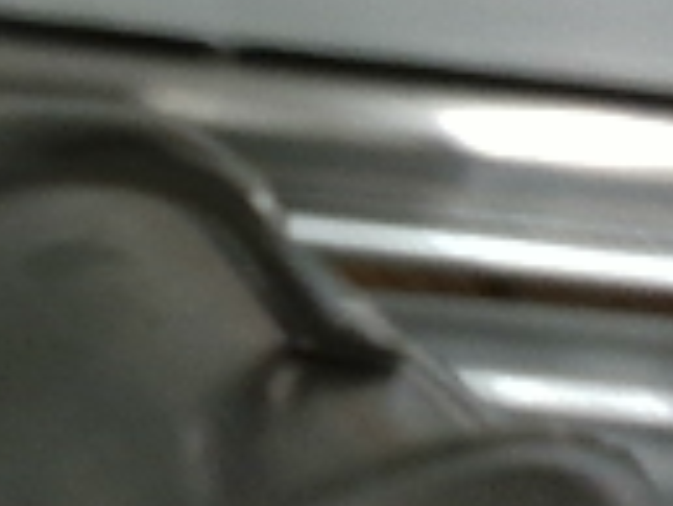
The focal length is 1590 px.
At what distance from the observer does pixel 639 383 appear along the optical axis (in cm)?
22.8

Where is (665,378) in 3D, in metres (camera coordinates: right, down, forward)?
(0.046, 0.018, 0.229)

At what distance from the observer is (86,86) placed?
0.448 ft

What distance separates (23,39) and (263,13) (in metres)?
0.021

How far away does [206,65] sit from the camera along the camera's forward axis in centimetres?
13.8

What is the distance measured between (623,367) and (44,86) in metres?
0.117

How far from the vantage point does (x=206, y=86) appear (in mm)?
138

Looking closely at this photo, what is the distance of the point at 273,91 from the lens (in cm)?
13.8

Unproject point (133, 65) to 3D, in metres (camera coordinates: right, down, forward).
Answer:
(-0.018, -0.016, 0.137)

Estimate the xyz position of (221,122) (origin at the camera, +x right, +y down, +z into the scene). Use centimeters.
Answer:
(-1.0, -1.1, 13.8)

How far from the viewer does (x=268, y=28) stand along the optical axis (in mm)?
136

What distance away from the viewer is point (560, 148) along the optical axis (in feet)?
0.465

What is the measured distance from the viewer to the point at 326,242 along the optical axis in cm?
17.6

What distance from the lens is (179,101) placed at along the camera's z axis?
0.137m

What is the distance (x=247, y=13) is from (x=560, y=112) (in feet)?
0.095
